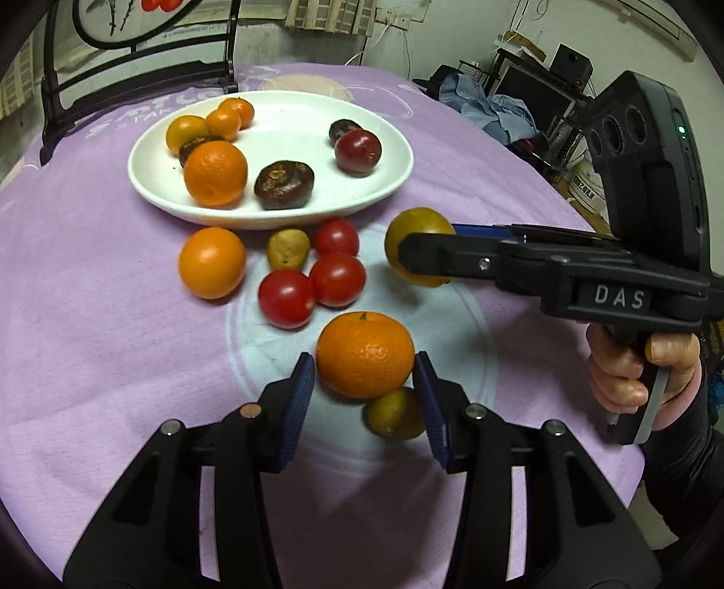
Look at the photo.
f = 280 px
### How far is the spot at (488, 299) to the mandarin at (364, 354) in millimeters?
127 mm.

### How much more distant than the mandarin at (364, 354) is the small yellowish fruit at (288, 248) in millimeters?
44 mm.

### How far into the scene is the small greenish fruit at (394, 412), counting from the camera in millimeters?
108 mm.

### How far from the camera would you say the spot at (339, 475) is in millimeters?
103 mm.

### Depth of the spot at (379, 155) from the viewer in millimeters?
221 mm.

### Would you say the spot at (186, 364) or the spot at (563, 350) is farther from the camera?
The spot at (563, 350).

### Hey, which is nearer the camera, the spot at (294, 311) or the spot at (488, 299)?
The spot at (294, 311).

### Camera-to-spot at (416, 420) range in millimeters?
108 mm.

